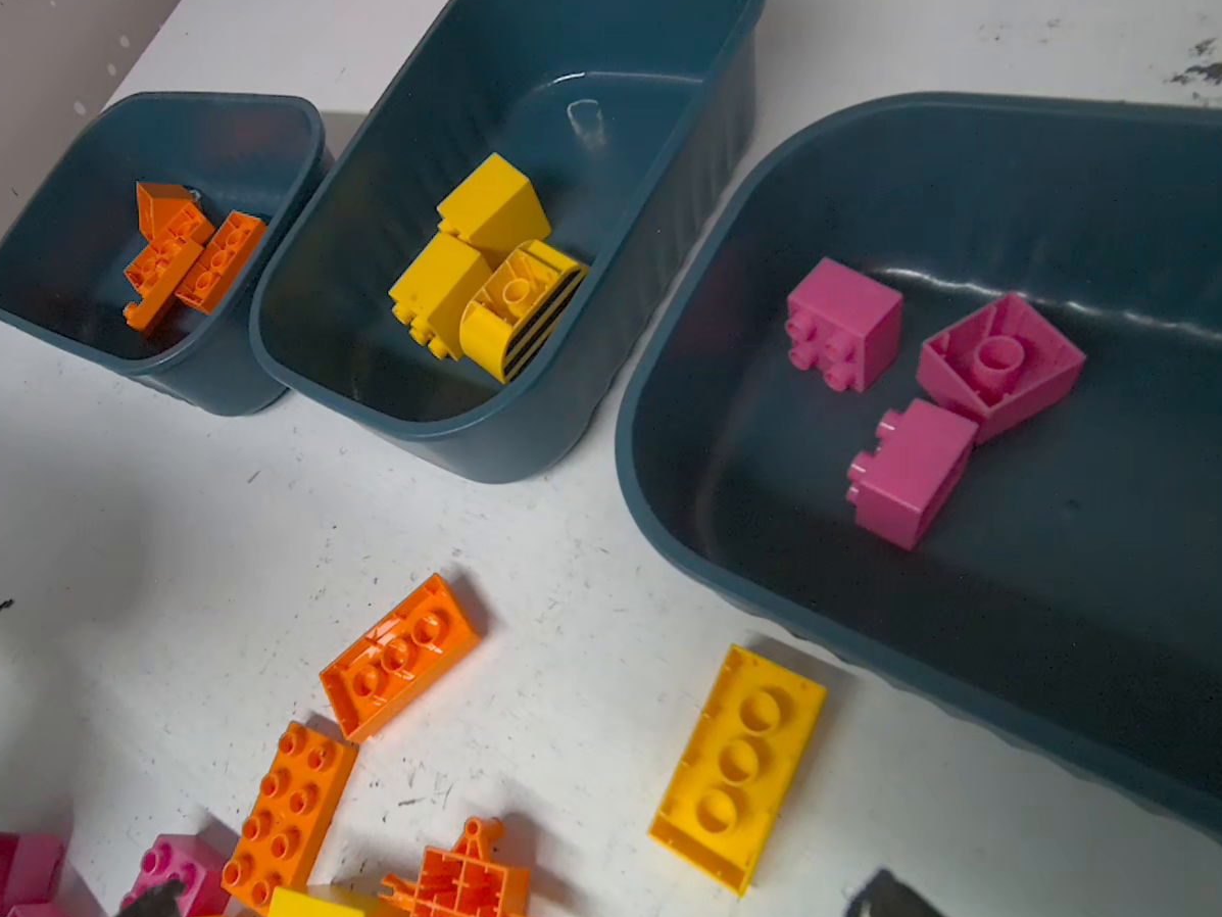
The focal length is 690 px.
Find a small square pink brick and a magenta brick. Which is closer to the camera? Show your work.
Small square pink brick: at (847, 312), depth ≈ 23.3 cm
Magenta brick: at (10, 878), depth ≈ 29.9 cm
Compare the depths: 23.3 < 29.9
Closer: small square pink brick
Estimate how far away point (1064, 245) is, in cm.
22.2
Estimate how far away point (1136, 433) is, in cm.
21.4
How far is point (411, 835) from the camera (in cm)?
25.9
